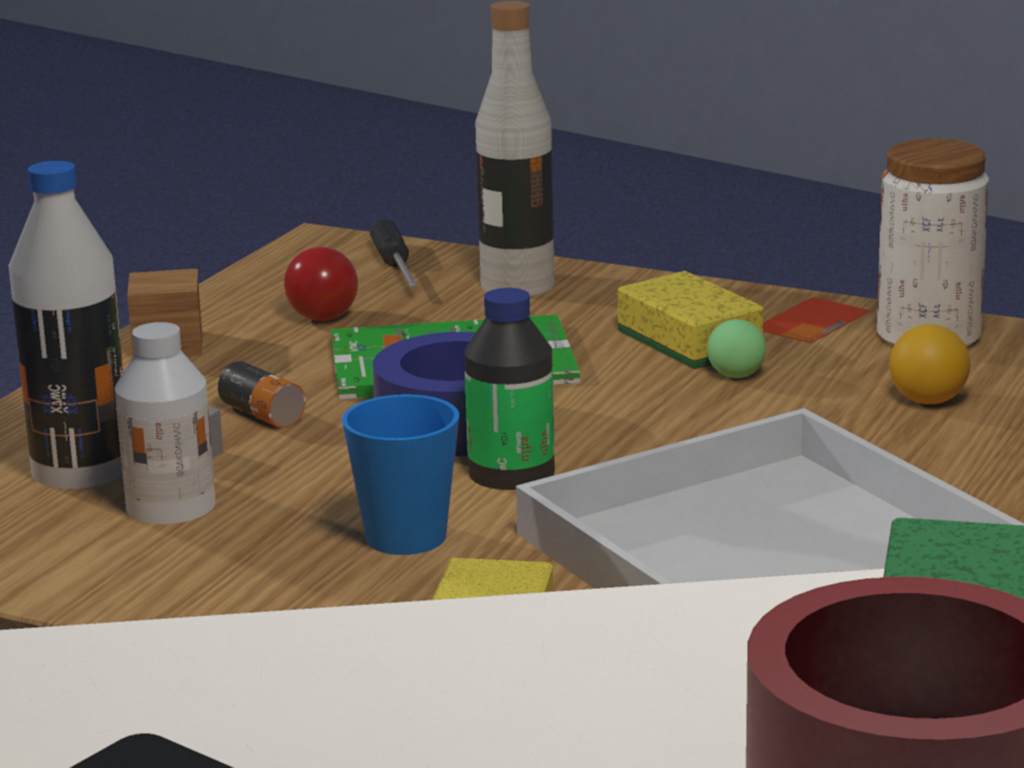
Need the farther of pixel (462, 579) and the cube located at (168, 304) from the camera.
cube located at (168, 304)
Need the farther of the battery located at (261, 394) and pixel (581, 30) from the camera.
pixel (581, 30)
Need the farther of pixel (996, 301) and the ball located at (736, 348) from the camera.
pixel (996, 301)
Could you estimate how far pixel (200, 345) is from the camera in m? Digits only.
1.85
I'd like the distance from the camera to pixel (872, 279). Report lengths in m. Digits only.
4.46
